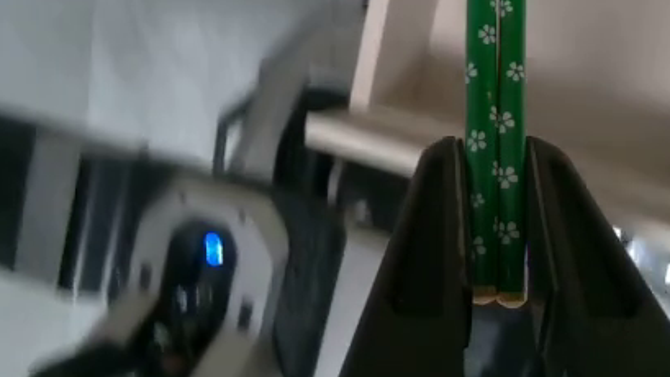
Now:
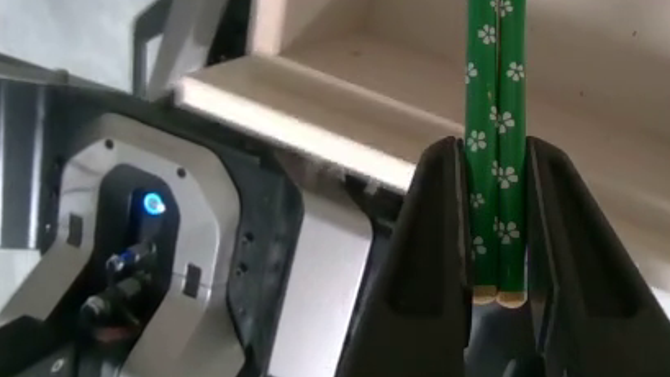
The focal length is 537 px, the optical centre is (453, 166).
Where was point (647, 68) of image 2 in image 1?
[624, 114]
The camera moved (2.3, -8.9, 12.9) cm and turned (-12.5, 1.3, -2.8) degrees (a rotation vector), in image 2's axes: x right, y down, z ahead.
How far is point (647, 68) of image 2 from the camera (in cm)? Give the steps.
In image 1: (624, 114)
Lens distortion: small
With the camera's turn undone = (624, 114) rotated by (12.5, -1.3, 2.8) degrees = (623, 1)
Disparity in y = 1 - 68 = -67 px
Pixels from centre = 1 - 166 = -165 px
Depth = (focal length · move down - pixels from centre · move ahead) / disparity = (537 · (-8.9) - (-165) · 12.9) / (-67) = (-4779.3 - (-2128.5)) / (-67) = -2650.8 / (-67) = 39.6 cm
